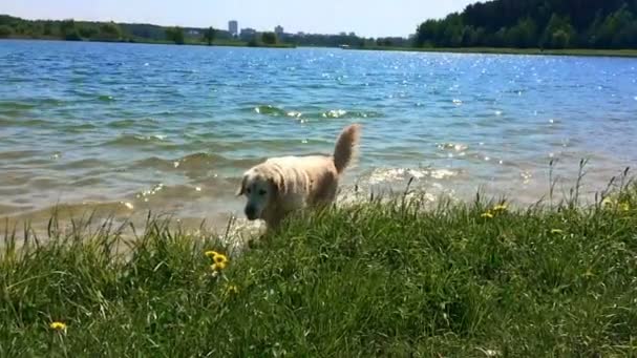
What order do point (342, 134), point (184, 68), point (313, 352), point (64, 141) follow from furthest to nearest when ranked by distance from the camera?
point (184, 68)
point (64, 141)
point (342, 134)
point (313, 352)

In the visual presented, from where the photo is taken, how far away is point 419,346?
333cm

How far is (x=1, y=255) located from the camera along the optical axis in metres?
4.20

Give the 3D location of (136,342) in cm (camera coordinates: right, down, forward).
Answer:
(-85, 77, 305)

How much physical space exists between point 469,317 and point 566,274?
2.94 feet

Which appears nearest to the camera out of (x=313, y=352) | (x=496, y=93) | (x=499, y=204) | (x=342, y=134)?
(x=313, y=352)

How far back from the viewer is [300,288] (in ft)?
12.3

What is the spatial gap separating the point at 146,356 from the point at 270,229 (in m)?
3.13

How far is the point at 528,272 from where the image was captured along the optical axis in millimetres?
4290

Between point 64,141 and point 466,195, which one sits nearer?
point 466,195

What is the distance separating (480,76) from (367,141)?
1311 inches

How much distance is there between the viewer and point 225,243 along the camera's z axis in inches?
194

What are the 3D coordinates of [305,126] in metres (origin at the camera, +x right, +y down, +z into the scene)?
(-0.30, -1.26, 15.63)

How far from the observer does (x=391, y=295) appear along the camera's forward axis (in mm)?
3806

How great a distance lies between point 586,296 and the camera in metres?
3.89

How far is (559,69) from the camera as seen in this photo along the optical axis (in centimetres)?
5546

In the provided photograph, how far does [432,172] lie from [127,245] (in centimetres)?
663

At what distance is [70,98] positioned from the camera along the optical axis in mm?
18543

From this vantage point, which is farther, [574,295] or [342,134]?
[342,134]

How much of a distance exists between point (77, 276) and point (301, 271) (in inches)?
53.8

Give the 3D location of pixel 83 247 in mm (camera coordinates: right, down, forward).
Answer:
(-1539, 446, 4264)

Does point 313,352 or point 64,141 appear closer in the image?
point 313,352

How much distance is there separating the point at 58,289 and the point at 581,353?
2900 mm
